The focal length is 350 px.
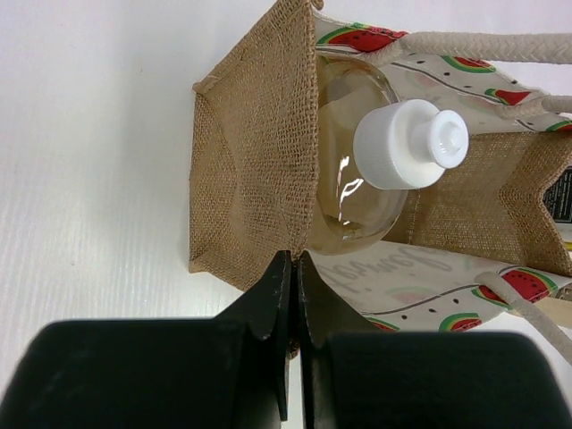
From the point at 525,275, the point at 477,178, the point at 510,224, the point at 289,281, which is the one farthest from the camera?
the point at 477,178

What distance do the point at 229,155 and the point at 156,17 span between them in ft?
0.401

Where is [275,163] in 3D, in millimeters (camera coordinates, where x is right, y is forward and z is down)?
(-6, 148, -22)

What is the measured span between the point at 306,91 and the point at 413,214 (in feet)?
0.646

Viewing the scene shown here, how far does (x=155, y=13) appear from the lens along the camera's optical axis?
0.796 ft

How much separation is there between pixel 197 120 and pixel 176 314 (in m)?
0.143

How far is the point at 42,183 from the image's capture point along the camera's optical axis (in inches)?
8.53

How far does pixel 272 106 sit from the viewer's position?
0.149 m

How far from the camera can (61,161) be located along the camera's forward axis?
221 mm

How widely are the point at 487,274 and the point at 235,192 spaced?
0.158 metres

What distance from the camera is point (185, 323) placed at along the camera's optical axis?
3.4cm

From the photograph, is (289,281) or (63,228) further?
(63,228)

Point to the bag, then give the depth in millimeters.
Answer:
(255, 151), 167 millimeters

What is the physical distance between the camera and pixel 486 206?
0.241 meters

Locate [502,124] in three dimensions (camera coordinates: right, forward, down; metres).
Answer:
(0.139, 0.227, -0.059)

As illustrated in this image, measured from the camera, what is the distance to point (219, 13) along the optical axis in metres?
0.263

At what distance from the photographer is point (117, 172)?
23.6 centimetres

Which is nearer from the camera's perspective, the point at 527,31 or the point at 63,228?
the point at 63,228
